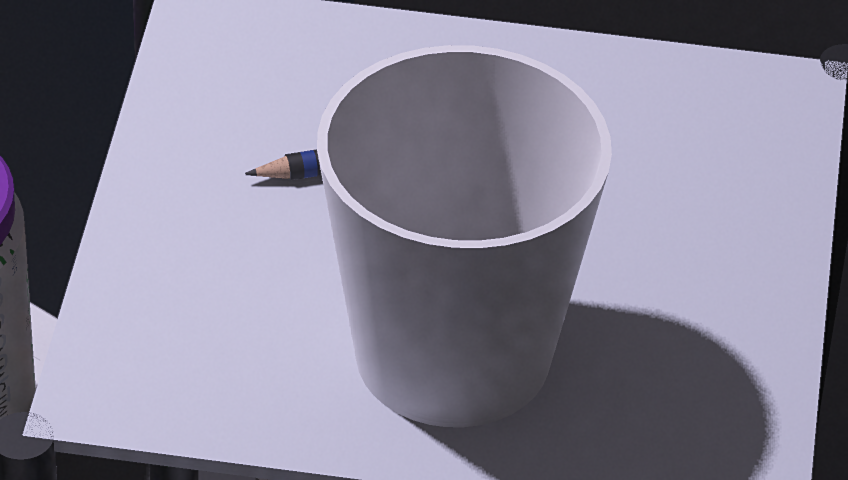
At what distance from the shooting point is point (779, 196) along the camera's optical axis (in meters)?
1.145

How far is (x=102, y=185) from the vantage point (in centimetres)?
113.9

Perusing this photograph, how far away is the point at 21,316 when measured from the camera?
1399 mm

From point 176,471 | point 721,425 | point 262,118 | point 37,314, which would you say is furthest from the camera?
point 37,314

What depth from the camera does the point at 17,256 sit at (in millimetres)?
1375

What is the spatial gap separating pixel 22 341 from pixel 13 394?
0.024 metres

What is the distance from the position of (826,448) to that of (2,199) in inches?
19.47

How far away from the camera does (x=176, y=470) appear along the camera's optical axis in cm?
137.6

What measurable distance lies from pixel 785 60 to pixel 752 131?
1.49 inches

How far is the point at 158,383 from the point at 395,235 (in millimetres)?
116

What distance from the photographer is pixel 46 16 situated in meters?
2.881

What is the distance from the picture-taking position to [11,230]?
1.374 meters

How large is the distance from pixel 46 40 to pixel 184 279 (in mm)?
1774

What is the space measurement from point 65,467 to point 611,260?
409 millimetres

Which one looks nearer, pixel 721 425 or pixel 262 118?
pixel 721 425

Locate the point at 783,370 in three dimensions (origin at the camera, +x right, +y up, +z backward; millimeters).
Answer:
(111, -40, -1090)

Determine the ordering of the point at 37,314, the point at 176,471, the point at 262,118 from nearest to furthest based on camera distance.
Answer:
the point at 262,118 → the point at 176,471 → the point at 37,314

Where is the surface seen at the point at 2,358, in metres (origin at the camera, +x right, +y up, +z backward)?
(-0.167, -0.047, -1.397)

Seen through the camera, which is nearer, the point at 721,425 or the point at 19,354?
the point at 721,425

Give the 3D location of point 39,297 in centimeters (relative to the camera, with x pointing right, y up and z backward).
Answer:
(-28.9, -4.3, -265.6)

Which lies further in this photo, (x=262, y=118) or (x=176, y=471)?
(x=176, y=471)

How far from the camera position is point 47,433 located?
41.83 inches

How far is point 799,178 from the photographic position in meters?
1.151
